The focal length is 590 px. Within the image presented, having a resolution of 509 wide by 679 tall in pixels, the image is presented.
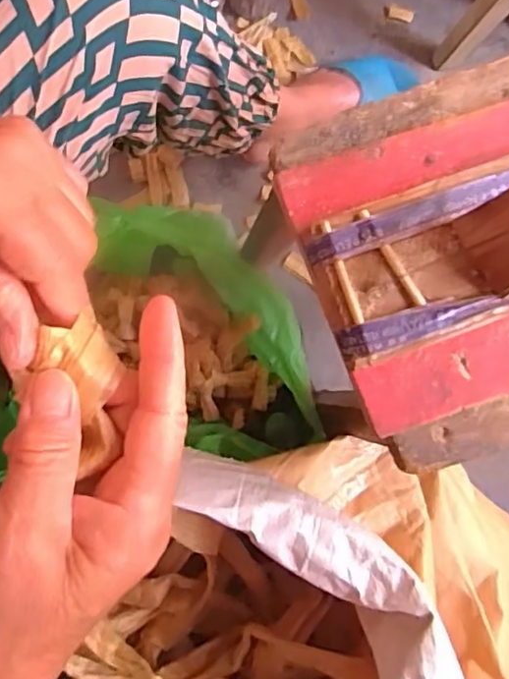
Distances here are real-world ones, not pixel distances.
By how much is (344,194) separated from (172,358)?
0.662 ft

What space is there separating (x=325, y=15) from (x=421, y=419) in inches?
28.91

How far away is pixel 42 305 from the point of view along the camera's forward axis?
0.215 m

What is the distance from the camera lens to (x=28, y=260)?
7.94 inches

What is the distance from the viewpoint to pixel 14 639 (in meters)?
0.191

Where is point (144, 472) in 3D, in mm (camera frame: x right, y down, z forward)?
(-39, 43, 206)

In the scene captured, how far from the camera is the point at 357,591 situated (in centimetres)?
41.9

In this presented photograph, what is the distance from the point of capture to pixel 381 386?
0.367 meters

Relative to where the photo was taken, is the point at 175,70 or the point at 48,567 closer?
the point at 48,567

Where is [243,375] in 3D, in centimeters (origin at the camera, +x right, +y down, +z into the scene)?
(-1.5, 3.1, 60.6)

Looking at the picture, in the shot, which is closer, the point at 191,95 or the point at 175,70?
the point at 175,70

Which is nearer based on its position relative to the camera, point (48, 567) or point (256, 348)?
point (48, 567)

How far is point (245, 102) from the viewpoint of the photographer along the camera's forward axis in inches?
24.34

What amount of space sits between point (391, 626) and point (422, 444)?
12.4 centimetres

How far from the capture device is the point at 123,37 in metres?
0.396

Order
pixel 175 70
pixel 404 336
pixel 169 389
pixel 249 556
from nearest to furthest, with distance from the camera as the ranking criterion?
pixel 169 389 → pixel 404 336 → pixel 175 70 → pixel 249 556

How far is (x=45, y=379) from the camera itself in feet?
0.691

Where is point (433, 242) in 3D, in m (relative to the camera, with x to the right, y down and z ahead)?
(0.101, -0.060, 0.358)

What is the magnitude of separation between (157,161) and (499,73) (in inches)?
19.00

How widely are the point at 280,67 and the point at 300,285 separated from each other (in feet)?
1.063

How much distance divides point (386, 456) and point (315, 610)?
0.135m

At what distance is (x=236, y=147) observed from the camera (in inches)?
26.71

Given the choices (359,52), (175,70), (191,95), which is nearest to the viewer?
(175,70)
